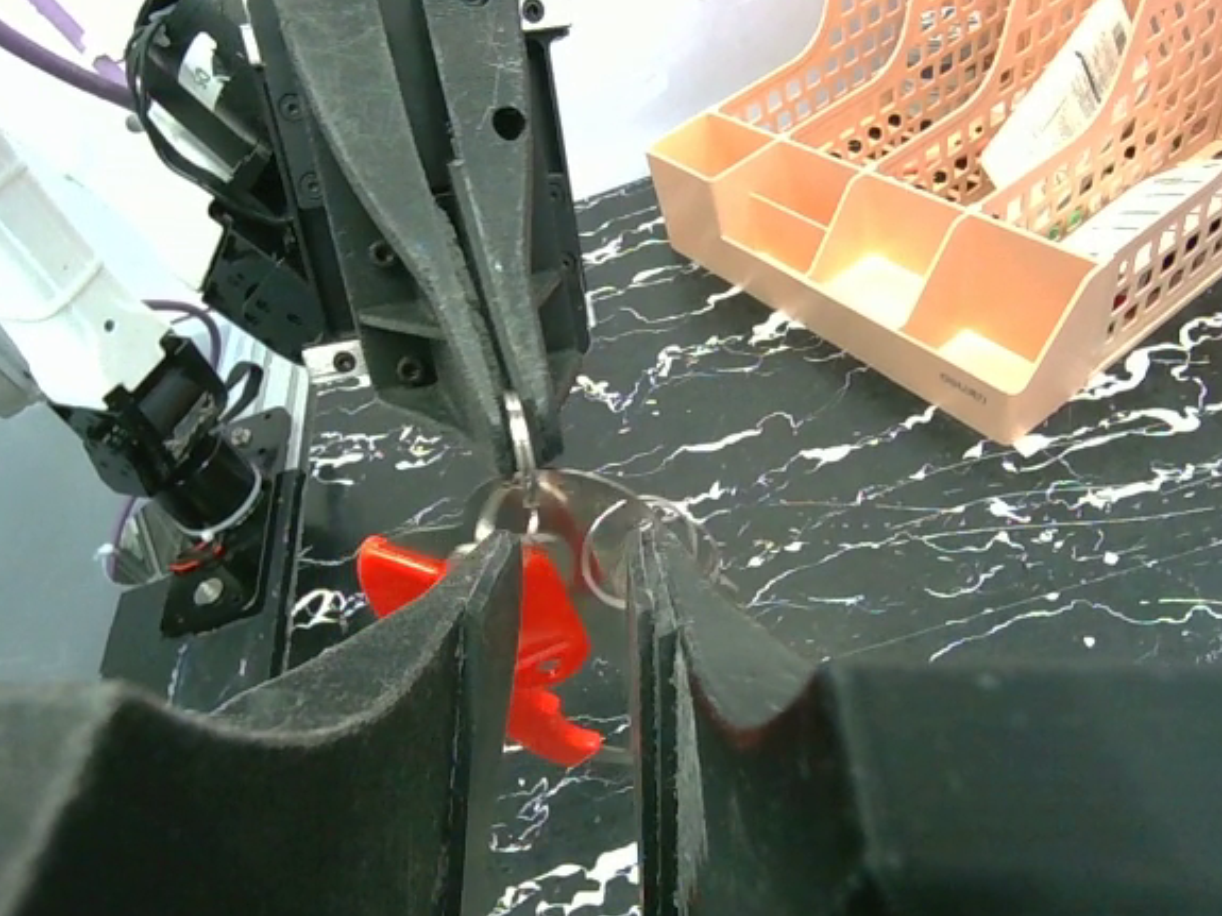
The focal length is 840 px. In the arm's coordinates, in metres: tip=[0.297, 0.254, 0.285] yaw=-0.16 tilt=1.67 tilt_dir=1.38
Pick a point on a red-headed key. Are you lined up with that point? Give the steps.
Red-headed key: pixel (396, 577)
Spot straight below the gripper: (587, 576)
Error right in the image ≈ -0.050 m
Error up in the image ≈ 0.020 m
Image right, in the arm's axes = (cos(yaw), sin(yaw)) = (cos(-0.16), sin(-0.16)) = (0.987, -0.159)
Image up, in the arm's axes = (-sin(yaw), cos(yaw)) = (0.159, 0.987)
Move = error right * image right + error up * image up = -0.050 * (0.987, -0.159) + 0.020 * (0.159, 0.987) = (-0.046, 0.028) m
Goal = tip + move = (0.297, 0.254) + (-0.046, 0.028) = (0.251, 0.282) m
Length of the move = sqrt((-0.046)^2 + 0.028^2) = 0.054 m
Lined up (within 0.02 m)? 0.054 >= 0.02, so no
